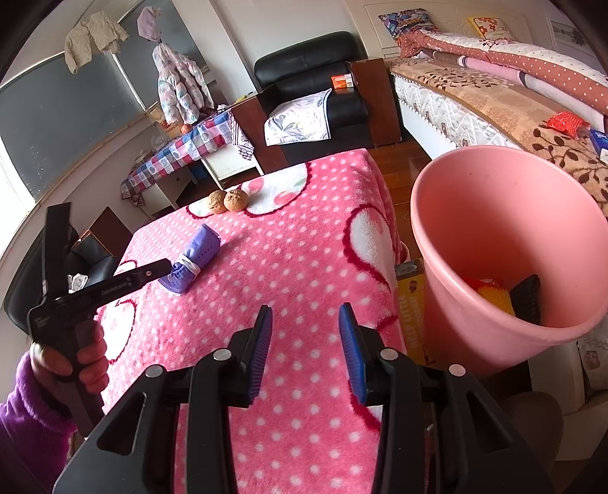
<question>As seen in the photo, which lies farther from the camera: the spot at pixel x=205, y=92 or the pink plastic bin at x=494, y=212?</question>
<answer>spot at pixel x=205, y=92</answer>
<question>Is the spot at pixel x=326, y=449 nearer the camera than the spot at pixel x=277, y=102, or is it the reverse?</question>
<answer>spot at pixel x=326, y=449</answer>
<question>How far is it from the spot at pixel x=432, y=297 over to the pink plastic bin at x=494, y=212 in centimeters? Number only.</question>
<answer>16.4</answer>
